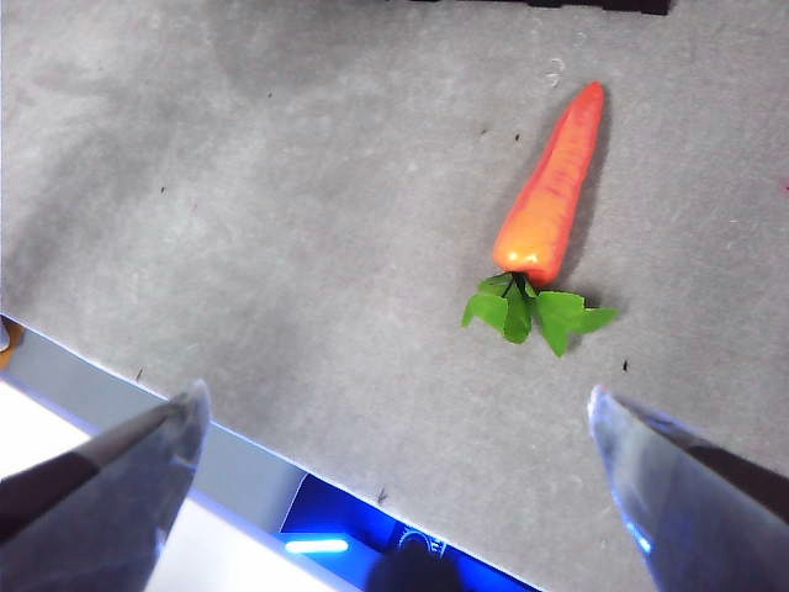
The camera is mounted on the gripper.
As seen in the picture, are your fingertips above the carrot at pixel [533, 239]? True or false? false
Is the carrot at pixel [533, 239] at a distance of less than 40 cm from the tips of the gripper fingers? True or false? true
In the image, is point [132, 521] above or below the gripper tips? below
